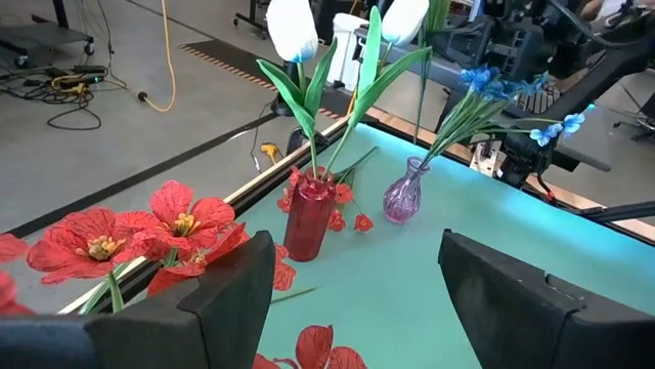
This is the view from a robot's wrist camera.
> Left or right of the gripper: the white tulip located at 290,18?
left
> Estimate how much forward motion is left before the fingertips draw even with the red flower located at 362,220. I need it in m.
0.366
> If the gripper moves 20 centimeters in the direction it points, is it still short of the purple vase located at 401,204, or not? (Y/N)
Y
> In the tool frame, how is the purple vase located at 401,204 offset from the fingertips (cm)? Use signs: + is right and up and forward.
(10.3, -15.2, 39.7)
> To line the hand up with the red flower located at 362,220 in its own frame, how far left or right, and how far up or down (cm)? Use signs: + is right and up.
(3.8, -16.6)
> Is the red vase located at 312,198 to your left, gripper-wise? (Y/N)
Y
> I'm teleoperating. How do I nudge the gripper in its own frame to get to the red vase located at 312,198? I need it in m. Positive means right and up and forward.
(-0.032, -0.090, 0.268)
